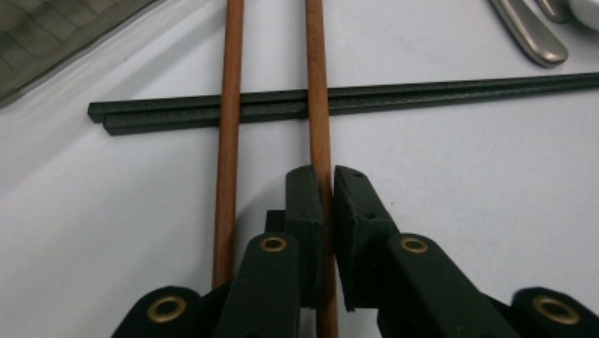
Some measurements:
For this photo, is the spot at pixel column 121, row 149 or the spot at pixel column 532, row 328 closer to the camera?
Answer: the spot at pixel column 532, row 328
For this photo, is the spot at pixel column 583, row 152 or the spot at pixel column 566, row 24 closer to the camera?
Answer: the spot at pixel column 583, row 152
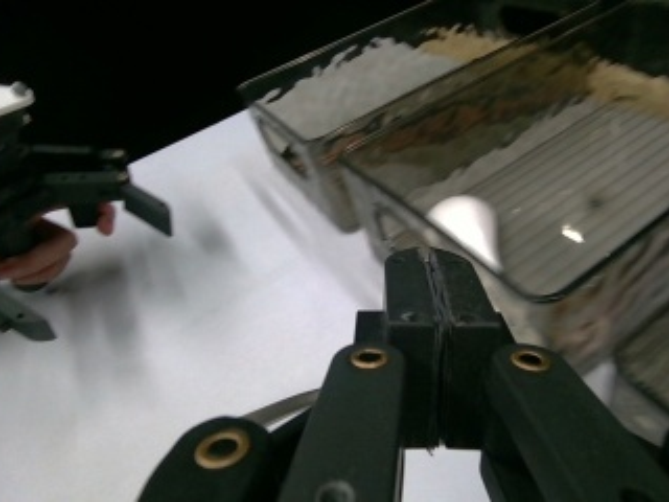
For this photo, is the spot at pixel column 628, row 344 or the spot at pixel column 463, row 103 closer to the camera?
Answer: the spot at pixel column 628, row 344
